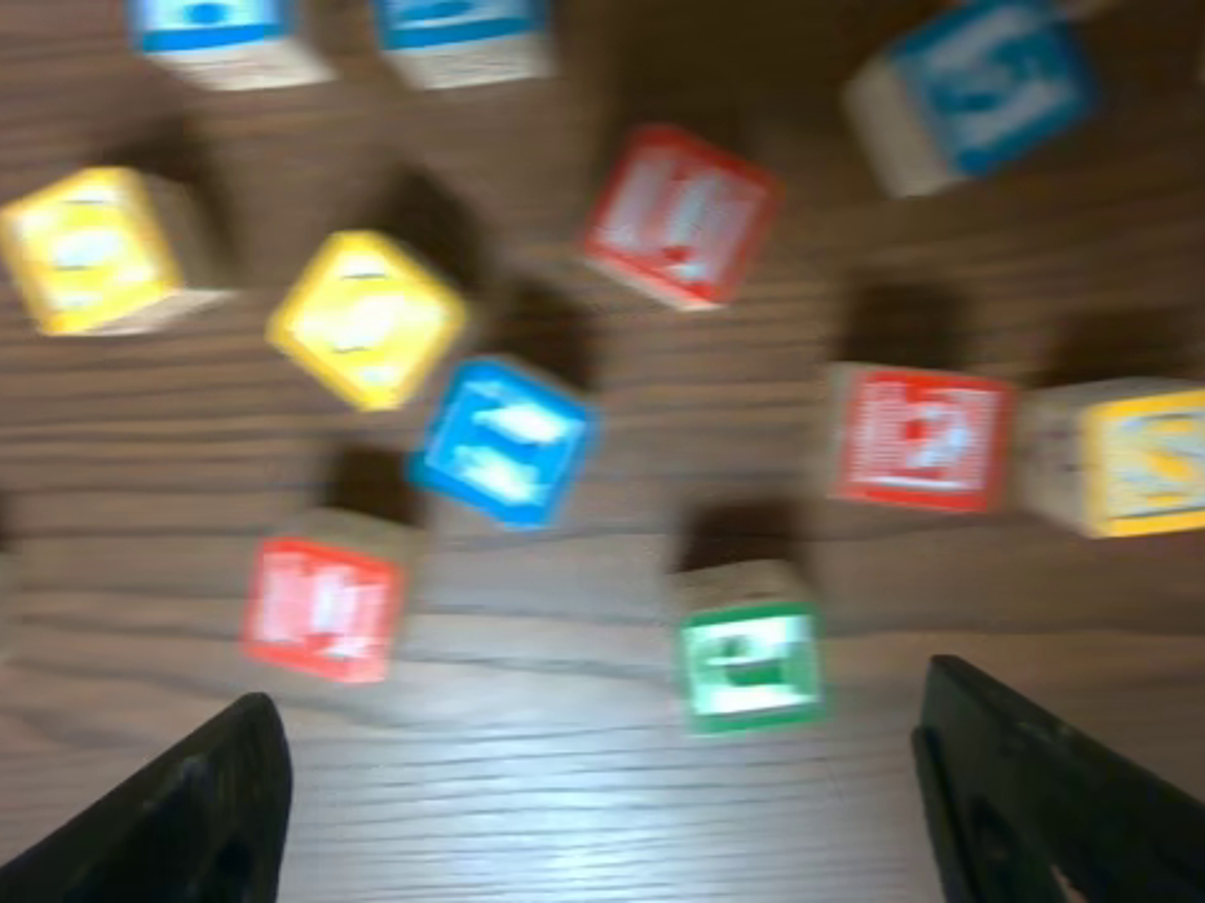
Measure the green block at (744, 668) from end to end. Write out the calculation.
Actual size ≈ 3.0 cm
Edge pixels: (685, 675), (817, 660)
Apparent size = sqrt((817 - 685)^2 + (675 - 660)^2) = 133 px
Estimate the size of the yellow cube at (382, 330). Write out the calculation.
Actual size ≈ 3.4 cm
Edge pixels: (305, 272), (431, 367)
Apparent size = sqrt((431 - 305)^2 + (367 - 272)^2) = 158 px
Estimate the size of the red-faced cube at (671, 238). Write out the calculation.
Actual size ≈ 3.3 cm
Edge pixels: (645, 292), (717, 149)
Apparent size = sqrt((717 - 645)^2 + (292 - 149)^2) = 160 px
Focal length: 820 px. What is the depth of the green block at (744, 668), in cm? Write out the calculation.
Distance from the camera = focal length * actual size / apparent size = 820 * 3.0 / 133 = 18.5 cm
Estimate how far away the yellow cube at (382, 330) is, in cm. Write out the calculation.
Distance from the camera = focal length * actual size / apparent size = 820 * 3.4 / 158 = 17.6 cm
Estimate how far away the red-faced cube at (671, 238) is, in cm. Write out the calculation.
Distance from the camera = focal length * actual size / apparent size = 820 * 3.3 / 160 = 16.9 cm
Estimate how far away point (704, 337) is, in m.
0.20
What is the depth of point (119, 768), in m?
0.23
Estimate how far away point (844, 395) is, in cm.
17.9
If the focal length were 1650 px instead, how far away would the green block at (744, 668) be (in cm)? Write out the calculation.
Distance from the camera = focal length * actual size / apparent size = 1650 * 3.0 / 133 = 37.2 cm
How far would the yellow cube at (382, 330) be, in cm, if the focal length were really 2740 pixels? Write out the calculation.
Distance from the camera = focal length * actual size / apparent size = 2740 * 3.4 / 158 = 59.0 cm
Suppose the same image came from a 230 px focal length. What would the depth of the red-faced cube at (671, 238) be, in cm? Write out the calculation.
Distance from the camera = focal length * actual size / apparent size = 230 * 3.3 / 160 = 4.7 cm
